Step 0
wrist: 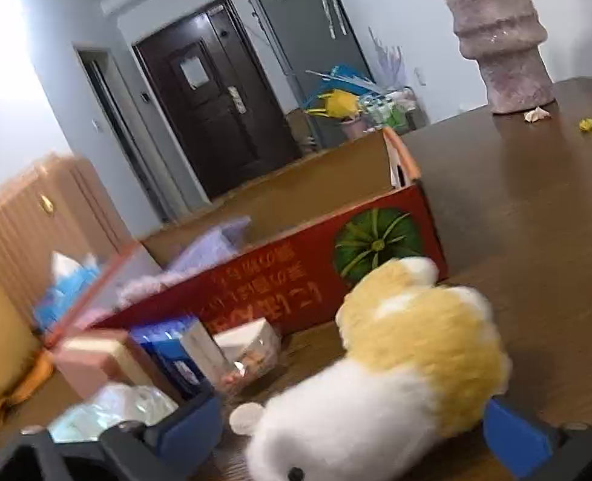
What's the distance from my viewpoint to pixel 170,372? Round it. 28 cm
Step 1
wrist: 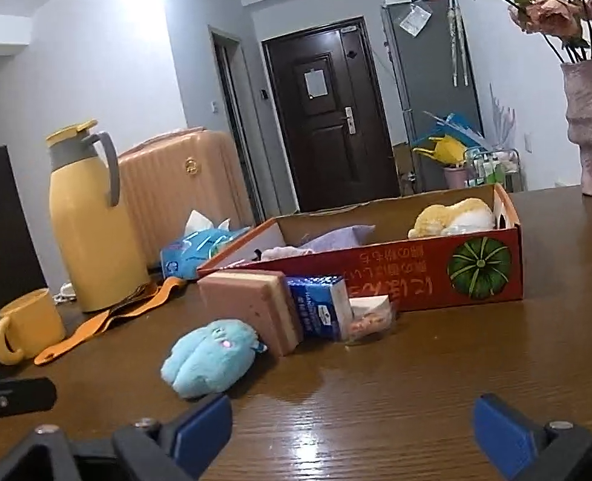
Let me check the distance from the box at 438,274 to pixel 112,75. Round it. 328 cm
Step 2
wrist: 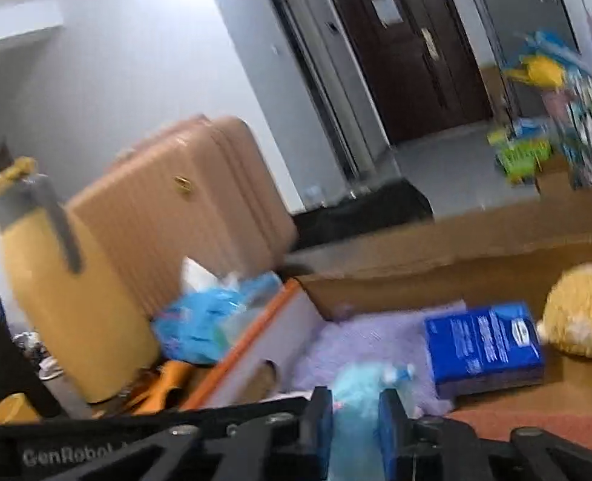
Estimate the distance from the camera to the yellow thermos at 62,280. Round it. 48 cm
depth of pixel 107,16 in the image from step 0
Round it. 414 cm
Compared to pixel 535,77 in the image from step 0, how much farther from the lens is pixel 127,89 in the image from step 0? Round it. 353 cm
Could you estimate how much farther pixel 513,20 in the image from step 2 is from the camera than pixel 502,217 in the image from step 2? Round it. 184 cm
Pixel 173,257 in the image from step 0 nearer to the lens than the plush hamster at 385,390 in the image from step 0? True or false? false
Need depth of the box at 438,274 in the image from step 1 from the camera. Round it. 39 cm
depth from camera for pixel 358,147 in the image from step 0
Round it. 47 cm
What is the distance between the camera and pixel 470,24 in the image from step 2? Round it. 387 cm
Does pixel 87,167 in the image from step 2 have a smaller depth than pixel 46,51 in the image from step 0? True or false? false
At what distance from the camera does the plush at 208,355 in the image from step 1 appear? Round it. 36 cm
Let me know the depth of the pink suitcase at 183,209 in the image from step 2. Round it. 55 cm
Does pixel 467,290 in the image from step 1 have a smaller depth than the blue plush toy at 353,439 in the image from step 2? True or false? false
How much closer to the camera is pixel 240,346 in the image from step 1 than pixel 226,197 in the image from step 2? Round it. 18 cm
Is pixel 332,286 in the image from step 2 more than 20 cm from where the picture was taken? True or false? true
